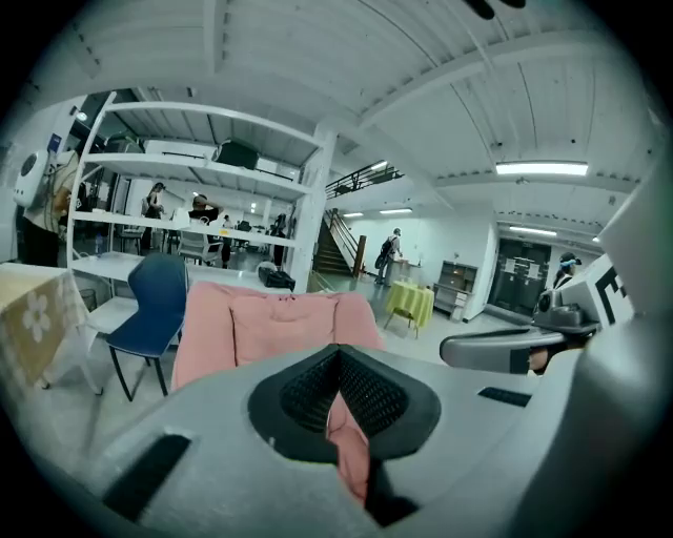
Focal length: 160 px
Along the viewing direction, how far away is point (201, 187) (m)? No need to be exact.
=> Close to 1.17 metres.
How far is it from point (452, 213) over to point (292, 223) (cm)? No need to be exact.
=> Looks like 396 centimetres.
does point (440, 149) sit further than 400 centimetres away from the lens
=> no
